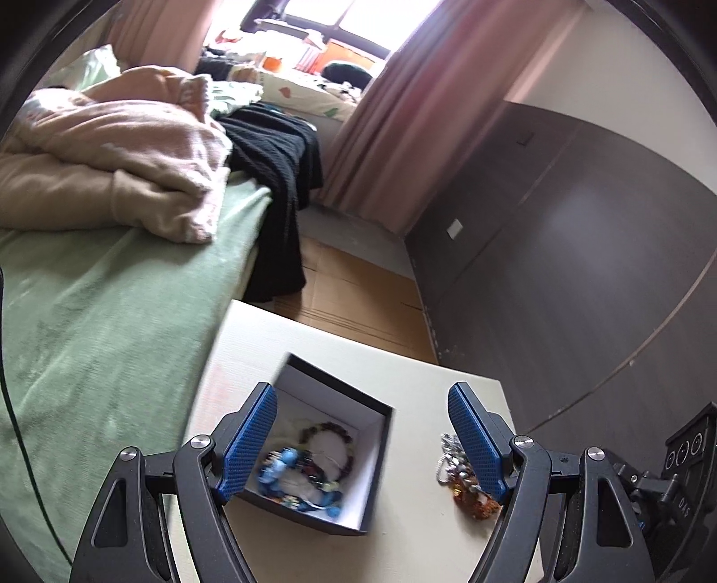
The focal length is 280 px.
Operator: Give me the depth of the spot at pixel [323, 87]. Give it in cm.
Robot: About 115.7 centimeters
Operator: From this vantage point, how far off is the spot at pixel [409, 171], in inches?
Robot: About 54.6 inches
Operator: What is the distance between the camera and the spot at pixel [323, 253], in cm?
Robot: About 124.7 centimeters
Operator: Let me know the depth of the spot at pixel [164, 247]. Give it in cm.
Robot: About 27.8 centimeters
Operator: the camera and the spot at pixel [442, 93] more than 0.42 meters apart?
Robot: Yes
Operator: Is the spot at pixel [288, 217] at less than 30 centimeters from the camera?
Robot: No
